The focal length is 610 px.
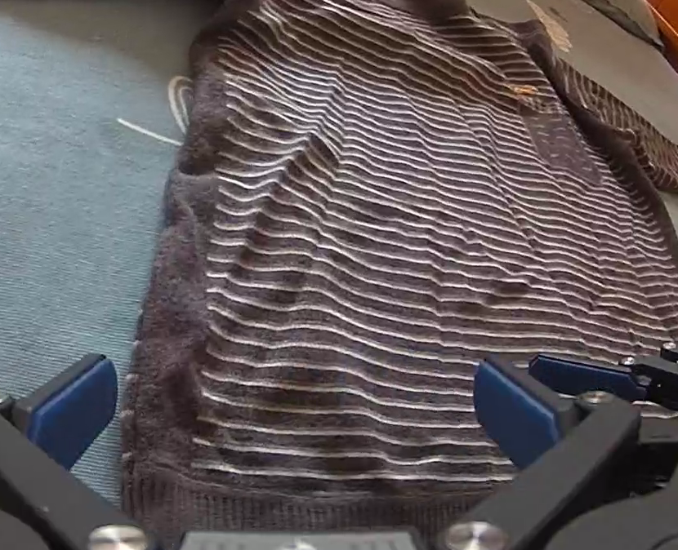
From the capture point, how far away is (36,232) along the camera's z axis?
9.53 inches

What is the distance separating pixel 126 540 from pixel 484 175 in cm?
41.6

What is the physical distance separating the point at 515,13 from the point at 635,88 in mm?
255

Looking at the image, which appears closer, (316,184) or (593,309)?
(316,184)

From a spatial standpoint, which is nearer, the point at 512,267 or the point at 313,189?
the point at 313,189

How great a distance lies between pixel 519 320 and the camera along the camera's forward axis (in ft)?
1.183

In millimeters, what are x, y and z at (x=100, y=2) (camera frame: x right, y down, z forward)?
(-155, -176, 346)

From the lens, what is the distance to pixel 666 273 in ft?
1.660

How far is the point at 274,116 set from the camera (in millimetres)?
345

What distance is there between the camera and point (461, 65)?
1.695 ft

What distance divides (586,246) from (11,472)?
18.12 inches

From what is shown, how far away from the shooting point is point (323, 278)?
0.296m

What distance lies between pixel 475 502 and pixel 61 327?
0.200m

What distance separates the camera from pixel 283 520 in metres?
0.224

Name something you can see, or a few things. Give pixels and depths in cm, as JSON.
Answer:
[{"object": "sweater", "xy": [384, 199], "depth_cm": 36.7}]

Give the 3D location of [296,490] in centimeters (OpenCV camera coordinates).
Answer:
(-1.6, 8.7, 23.3)

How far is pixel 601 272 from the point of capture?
448 millimetres
